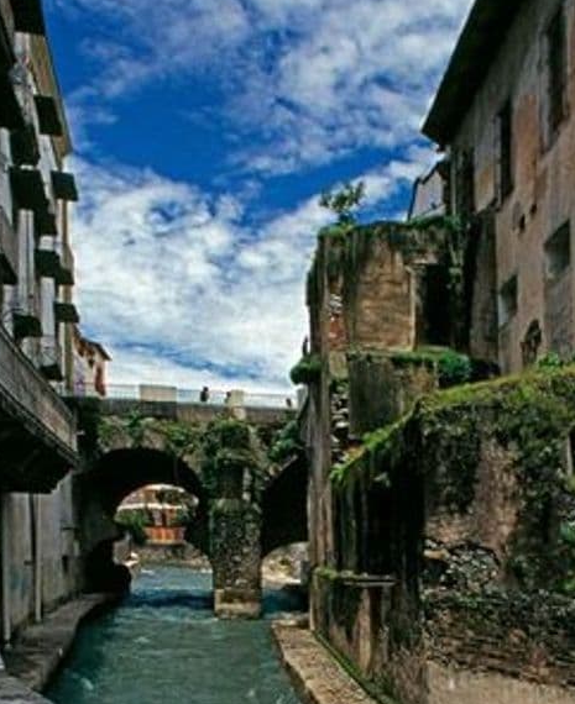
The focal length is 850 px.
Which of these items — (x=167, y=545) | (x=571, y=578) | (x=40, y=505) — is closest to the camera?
(x=571, y=578)

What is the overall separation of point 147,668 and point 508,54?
15067 millimetres

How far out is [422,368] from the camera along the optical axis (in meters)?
17.0

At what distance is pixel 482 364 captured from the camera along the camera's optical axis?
1870cm

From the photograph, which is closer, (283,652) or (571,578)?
(571,578)

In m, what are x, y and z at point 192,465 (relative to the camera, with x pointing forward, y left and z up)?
(29.52, 3.32, -3.99)

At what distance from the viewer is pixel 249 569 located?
26.9 m

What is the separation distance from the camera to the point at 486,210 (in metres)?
19.5

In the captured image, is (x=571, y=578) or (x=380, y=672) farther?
(x=380, y=672)

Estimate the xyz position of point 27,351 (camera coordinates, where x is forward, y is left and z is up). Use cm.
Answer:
(2230, 666, -6)

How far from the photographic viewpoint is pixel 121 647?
20424 millimetres

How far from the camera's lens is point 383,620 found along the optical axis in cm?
1246

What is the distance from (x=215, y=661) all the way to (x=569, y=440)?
11932 millimetres

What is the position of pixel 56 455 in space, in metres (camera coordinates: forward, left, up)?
(15.45, 4.19, -1.90)

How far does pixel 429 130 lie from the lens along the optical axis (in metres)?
23.7

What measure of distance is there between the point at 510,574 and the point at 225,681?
8.81 metres

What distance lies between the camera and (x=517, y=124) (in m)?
17.7

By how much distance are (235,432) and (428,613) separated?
62.1ft

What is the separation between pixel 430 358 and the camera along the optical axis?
1707cm

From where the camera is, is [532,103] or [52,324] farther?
[52,324]

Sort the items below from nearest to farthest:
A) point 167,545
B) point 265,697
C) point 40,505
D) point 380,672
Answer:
point 380,672 → point 265,697 → point 40,505 → point 167,545

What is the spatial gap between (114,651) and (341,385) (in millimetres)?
8552

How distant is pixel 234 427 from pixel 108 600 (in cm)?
786
